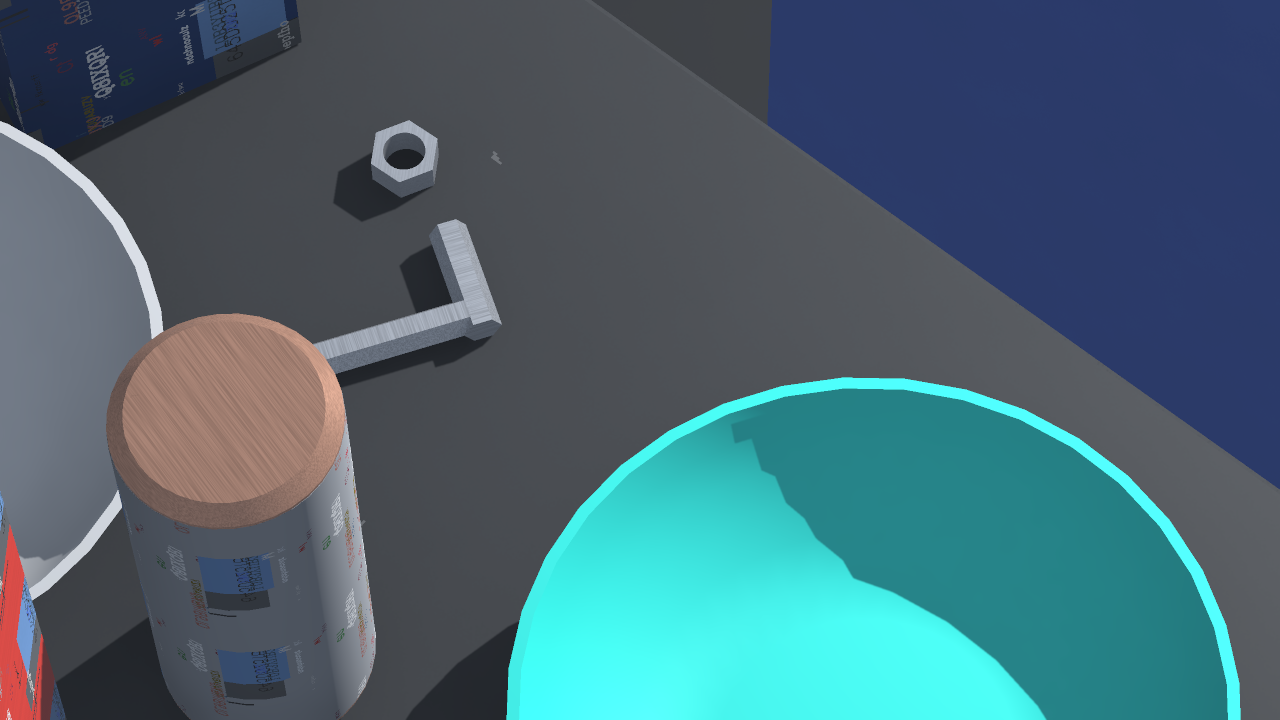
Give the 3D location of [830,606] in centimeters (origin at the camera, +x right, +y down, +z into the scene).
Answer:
(4.7, 6.1, 116.9)

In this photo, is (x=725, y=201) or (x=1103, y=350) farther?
(x=1103, y=350)

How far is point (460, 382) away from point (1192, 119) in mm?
556

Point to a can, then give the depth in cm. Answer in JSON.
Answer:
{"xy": [244, 520], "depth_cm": 104.1}

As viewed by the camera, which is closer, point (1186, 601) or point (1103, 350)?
point (1186, 601)

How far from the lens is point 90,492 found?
3.825 ft

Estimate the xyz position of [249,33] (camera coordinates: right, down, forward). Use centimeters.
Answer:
(-10.1, -8.5, 123.1)

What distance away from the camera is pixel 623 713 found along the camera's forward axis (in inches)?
45.25

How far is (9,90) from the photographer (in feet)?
3.97

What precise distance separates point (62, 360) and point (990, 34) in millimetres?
633

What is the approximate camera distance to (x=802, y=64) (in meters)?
1.88

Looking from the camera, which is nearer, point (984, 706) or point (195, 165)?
point (984, 706)

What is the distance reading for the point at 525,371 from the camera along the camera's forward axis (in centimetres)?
120.4

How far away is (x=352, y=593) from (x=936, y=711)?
15.0 centimetres

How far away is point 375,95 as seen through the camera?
1.24 metres

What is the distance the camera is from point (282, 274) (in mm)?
1217

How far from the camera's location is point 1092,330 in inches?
73.84

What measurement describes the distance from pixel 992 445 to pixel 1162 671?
0.07 meters
